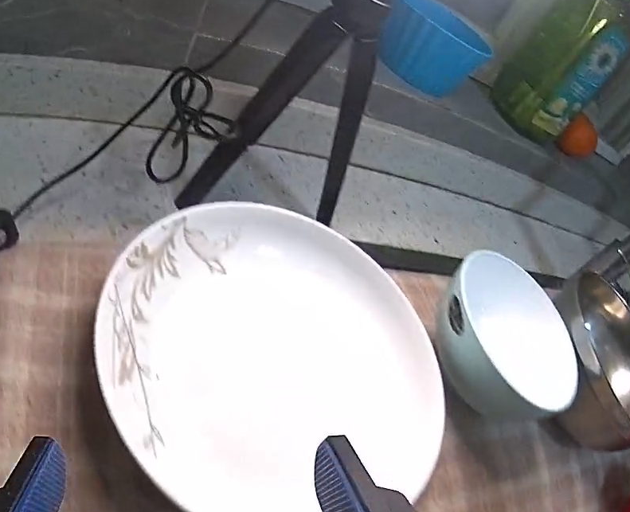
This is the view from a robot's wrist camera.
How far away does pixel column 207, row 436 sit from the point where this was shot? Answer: The depth is 20.5 centimeters.
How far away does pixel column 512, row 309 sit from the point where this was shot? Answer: The depth is 31.6 centimeters.
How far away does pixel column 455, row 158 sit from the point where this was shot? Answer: The depth is 48.9 centimeters.
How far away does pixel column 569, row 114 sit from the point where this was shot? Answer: The depth is 50.4 centimeters.
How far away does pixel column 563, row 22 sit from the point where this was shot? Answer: The depth is 44.4 centimeters.
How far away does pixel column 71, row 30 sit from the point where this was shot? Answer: The depth is 28.4 centimeters.
